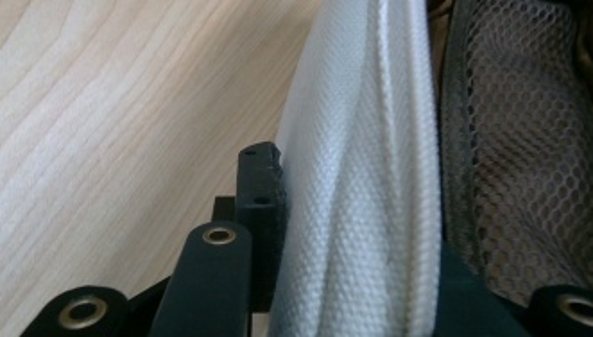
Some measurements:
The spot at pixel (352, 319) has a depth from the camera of 6.6 centimetres.
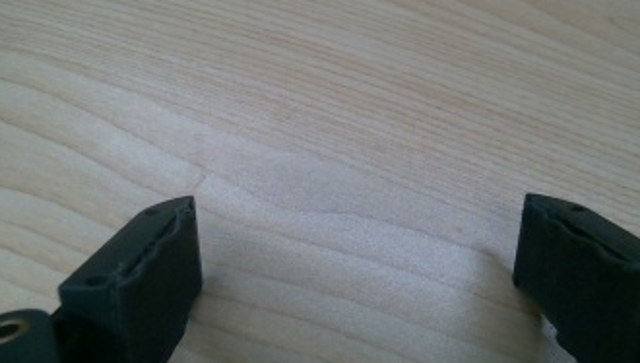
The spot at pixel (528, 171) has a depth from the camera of 12.0 centimetres.
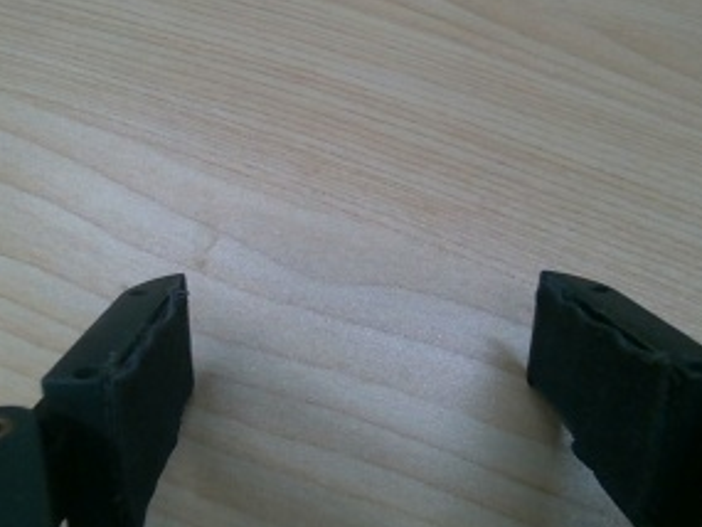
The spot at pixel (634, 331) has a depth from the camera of 7.3 centimetres.
